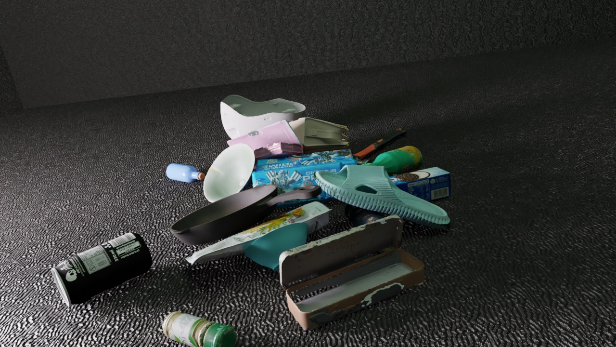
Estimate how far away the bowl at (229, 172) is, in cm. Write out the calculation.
Edges: (248, 145), (210, 202)
Actual span ≈ 17.5 cm
Span in pixels = √((248 − 210)² + (202 − 145)²) = 69 px
Focal length ≈ 440 px
Depth = focal length × actual span ÷ span in pixels = 440 × 17.5 ÷ 69 = 111.6 cm
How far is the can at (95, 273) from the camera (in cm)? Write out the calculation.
Edges: (57, 288), (146, 245)
Actual span ≈ 17.4 cm
Span in pixels = √((146 − 57)² + (288 − 245)²) = 99 px
Depth = focal length × actual span ÷ span in pixels = 440 × 17.4 ÷ 99 = 77.3 cm
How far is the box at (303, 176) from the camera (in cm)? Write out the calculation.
Edges: (251, 176), (356, 163)
Actual span ≈ 25.0 cm
Span in pixels = √((356 − 251)² + (176 − 163)²) = 106 px
Depth = focal length × actual span ÷ span in pixels = 440 × 25.0 ÷ 106 = 103.8 cm
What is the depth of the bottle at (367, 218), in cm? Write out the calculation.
Edges: (344, 207), (400, 245)
Actual span ≈ 12.6 cm
Span in pixels = √((400 − 344)² + (245 − 207)²) = 68 px
Depth = focal length × actual span ÷ span in pixels = 440 × 12.6 ÷ 68 = 81.5 cm
